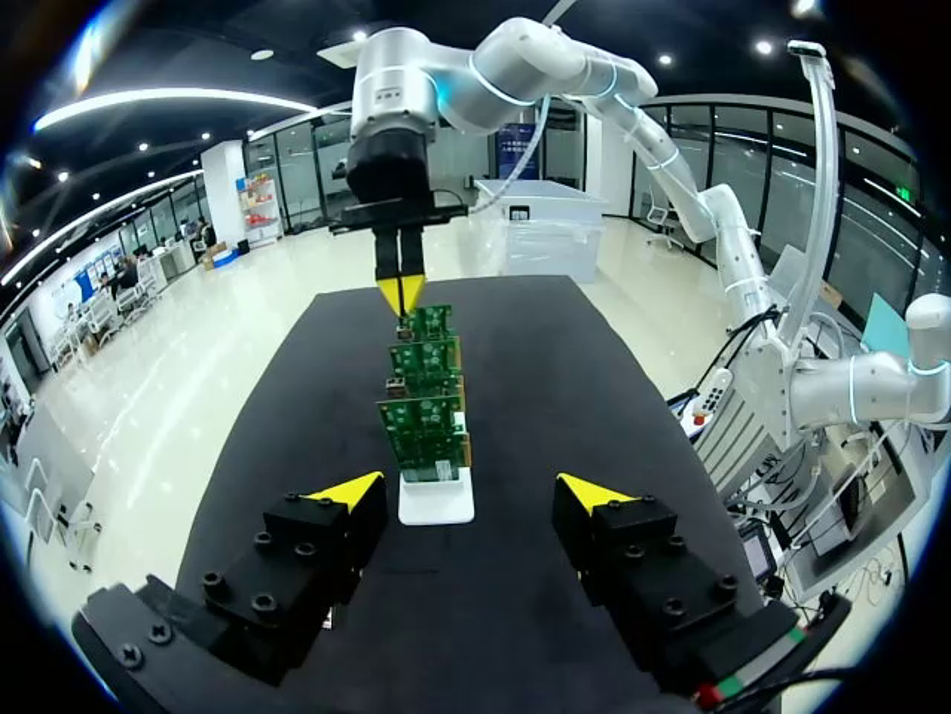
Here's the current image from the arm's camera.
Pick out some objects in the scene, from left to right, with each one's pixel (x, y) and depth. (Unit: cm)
- white display shelf: [259, 197]; 392.3 cm
- blue banner: [513, 140]; 400.8 cm
- office chair: [661, 214]; 383.9 cm

